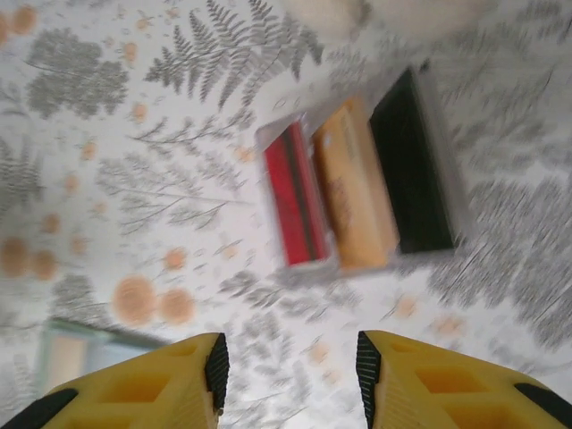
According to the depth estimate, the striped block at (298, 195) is 22 centimeters from the camera.
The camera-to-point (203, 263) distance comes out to 28 centimeters.
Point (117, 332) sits 30 centimeters from the camera.
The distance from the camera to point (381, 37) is 25 centimeters.
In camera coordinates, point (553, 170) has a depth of 21 centimeters.
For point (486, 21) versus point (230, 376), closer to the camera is point (486, 21).
